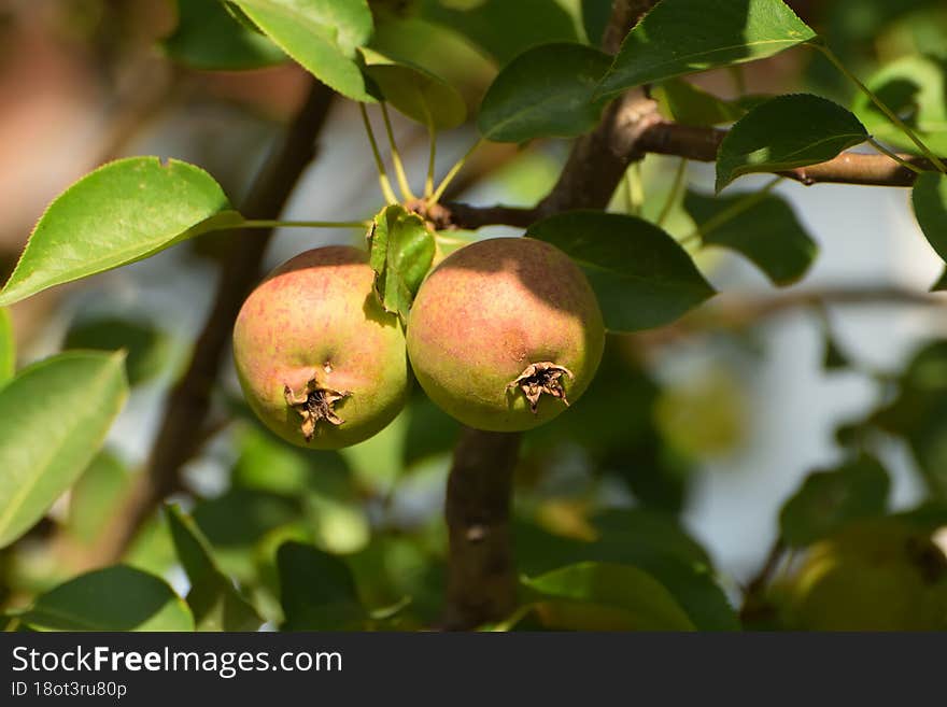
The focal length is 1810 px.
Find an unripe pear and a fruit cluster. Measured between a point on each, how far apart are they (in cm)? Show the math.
Unripe pear: at (322, 350), depth ≈ 37.5 cm
Fruit cluster: at (450, 341), depth ≈ 36.4 cm
Difference across the image ≈ 2.7 cm
Depth difference = 37.5 − 36.4 = 1.1 cm
Total distance = √(difference across the image² + depth difference²) = √(2.7² + 1.1²) = 2.9 cm
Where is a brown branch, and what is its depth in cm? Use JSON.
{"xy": [674, 144], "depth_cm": 39.8}
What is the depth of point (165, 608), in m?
0.421
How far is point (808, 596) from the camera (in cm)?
49.2
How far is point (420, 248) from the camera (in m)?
0.392
